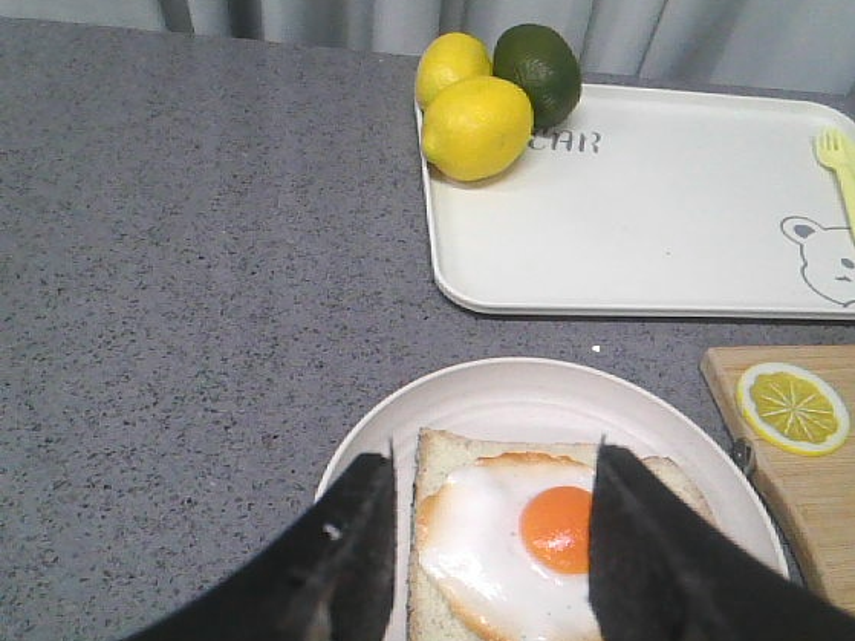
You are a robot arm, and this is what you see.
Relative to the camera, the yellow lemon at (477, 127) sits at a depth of 0.476 m.
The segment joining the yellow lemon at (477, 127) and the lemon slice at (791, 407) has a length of 0.249 m.
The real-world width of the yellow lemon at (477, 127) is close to 0.065 m.
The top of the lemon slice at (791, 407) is 0.021 m above the work surface.
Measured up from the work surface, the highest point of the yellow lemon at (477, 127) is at 0.062 m.
